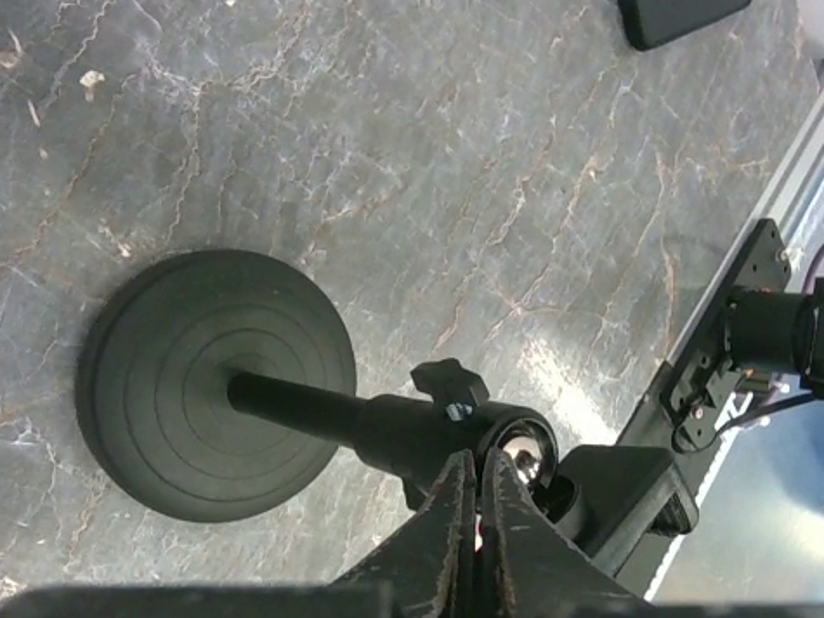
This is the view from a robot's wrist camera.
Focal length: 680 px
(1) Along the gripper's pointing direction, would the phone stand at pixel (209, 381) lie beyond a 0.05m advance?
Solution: Yep.
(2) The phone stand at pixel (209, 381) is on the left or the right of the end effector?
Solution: Left.
